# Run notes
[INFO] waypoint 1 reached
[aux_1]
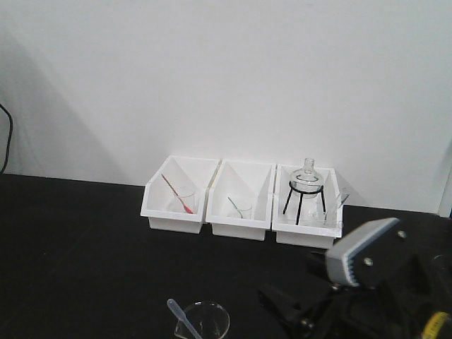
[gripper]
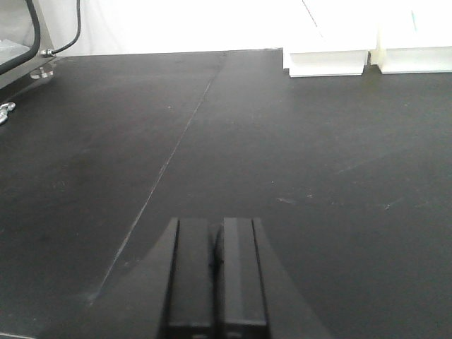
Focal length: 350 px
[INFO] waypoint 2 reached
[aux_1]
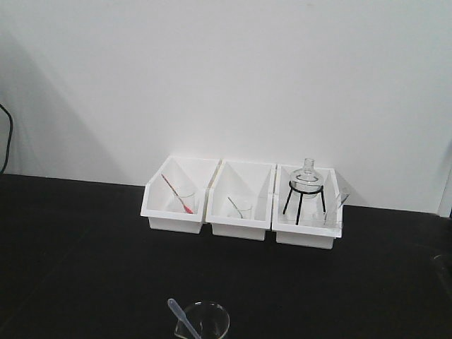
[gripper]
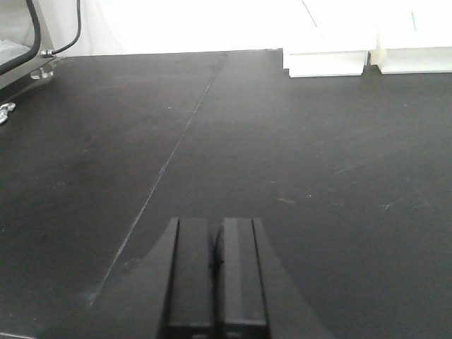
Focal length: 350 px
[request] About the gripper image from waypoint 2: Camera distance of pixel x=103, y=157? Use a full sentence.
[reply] Seen from the camera, pixel x=103, y=157 lies at a depth of 47.3 cm.
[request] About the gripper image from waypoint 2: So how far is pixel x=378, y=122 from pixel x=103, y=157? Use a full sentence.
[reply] Between pixel x=378, y=122 and pixel x=103, y=157, the distance is 37.5 cm.
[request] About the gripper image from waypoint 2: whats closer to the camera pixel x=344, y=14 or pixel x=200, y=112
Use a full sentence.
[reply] Comparing how far pixel x=344, y=14 and pixel x=200, y=112 are from the camera, the nearer is pixel x=200, y=112.
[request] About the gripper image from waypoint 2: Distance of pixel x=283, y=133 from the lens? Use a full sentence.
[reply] In camera coordinates, pixel x=283, y=133 has a depth of 47.7 cm.
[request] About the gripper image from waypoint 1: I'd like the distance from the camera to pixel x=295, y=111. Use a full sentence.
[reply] Pixel x=295, y=111 is at a depth of 53.6 cm.
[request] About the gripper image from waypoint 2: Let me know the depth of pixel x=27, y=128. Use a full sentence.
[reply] The camera's distance to pixel x=27, y=128 comes out to 58.5 cm.
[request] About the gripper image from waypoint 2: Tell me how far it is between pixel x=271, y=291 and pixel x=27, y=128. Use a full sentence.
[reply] Measured in 3D, the distance from pixel x=271, y=291 to pixel x=27, y=128 is 60.8 cm.
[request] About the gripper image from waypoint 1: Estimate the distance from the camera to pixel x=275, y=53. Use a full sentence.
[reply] Measured from the camera, pixel x=275, y=53 is 81.3 cm away.
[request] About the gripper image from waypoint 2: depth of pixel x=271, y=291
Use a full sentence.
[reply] Pixel x=271, y=291 lies at roughly 7.9 cm from the camera.
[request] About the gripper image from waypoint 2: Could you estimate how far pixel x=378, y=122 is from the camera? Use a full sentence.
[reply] The estimated depth of pixel x=378, y=122 from the camera is 47.5 cm.
